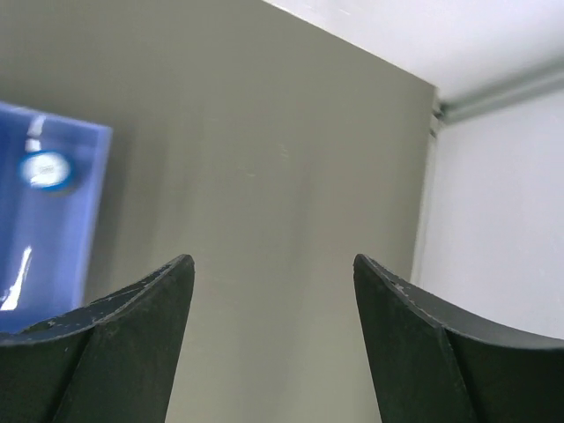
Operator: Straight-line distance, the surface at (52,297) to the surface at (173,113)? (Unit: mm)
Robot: About 195 mm apart.
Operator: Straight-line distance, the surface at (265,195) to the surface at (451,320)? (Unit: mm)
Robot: About 300 mm apart.
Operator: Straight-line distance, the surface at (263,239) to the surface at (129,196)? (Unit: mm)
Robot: About 137 mm apart.
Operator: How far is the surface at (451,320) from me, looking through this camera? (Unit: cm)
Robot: It's roughly 8.0 cm from the lens.
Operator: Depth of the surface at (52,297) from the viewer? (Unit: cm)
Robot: Looks like 28.6 cm.
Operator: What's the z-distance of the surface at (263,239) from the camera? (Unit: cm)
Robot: Approximately 36.8 cm.
